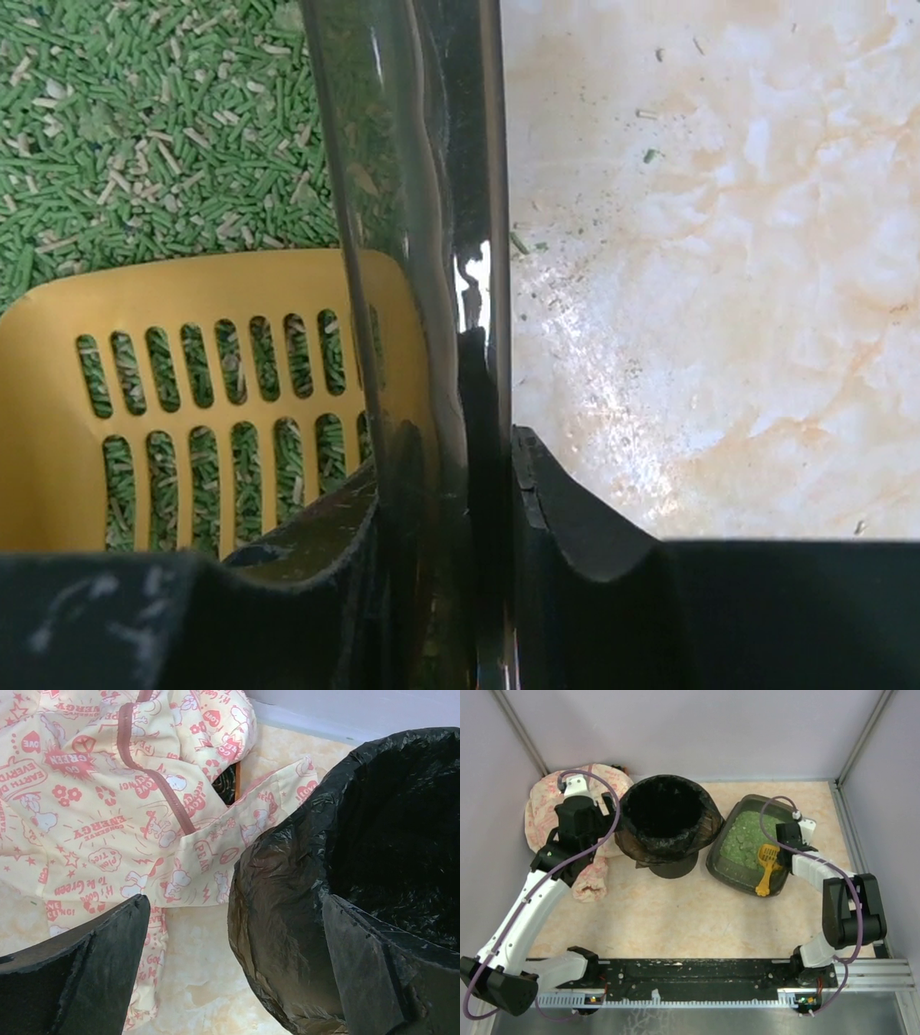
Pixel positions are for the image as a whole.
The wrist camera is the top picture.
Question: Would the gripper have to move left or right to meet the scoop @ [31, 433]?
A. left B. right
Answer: A

